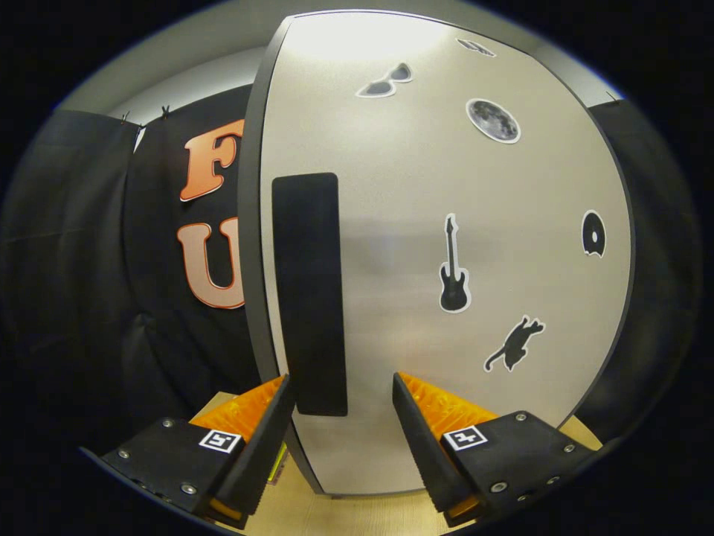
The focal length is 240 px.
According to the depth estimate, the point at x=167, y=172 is 51 centimeters from the camera.
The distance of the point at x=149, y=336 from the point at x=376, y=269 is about 83 centimeters.
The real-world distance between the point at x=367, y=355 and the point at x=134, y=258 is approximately 80 centimeters.
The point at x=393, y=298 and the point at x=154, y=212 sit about 76 centimeters from each other.
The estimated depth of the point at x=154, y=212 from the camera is 52 centimeters.
